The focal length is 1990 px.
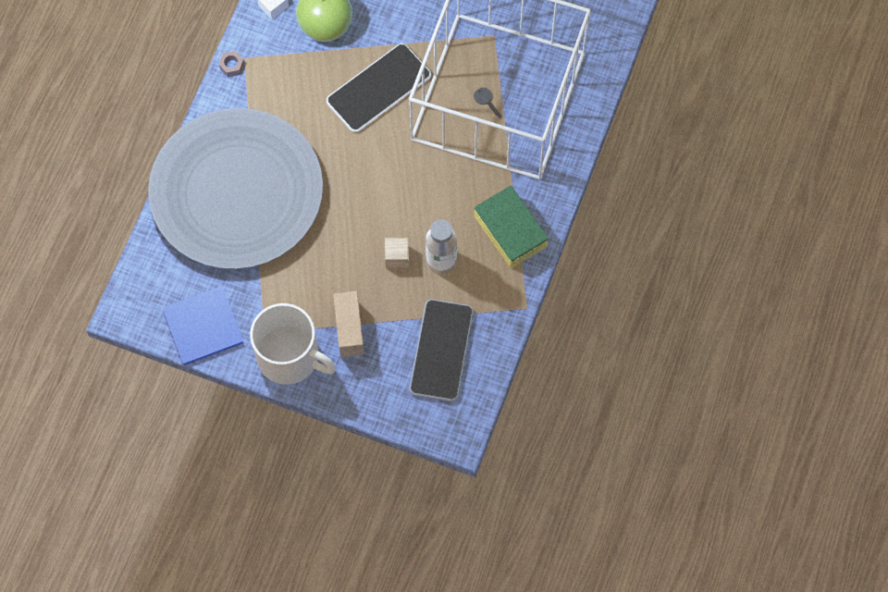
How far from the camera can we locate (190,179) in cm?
287.0

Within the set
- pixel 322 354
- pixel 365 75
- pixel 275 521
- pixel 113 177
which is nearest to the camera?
pixel 322 354

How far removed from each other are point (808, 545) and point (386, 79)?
110.1 centimetres

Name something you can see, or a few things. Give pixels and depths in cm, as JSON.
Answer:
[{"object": "nut", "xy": [231, 57], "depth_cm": 293.3}, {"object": "tile", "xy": [203, 326], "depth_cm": 278.9}]

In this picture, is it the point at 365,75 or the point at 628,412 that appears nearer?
the point at 365,75

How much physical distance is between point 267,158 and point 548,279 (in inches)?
17.45

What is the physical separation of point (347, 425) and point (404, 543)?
64.8cm

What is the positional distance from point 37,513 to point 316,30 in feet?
3.351

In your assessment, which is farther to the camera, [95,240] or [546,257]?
[95,240]

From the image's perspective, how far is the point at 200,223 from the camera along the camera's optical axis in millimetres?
2847

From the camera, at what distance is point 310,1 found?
289.2 centimetres

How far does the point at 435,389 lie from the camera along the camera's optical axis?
275.6cm

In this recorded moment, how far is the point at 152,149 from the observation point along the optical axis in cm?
359.8

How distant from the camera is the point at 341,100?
9.543ft

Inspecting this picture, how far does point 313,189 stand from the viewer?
284.9cm

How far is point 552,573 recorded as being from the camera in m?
3.331

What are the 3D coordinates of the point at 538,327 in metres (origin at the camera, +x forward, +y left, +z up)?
(3.480, -0.166, -0.056)

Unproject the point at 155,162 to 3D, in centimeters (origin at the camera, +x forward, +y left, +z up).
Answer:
(285.9, 41.4, 19.2)
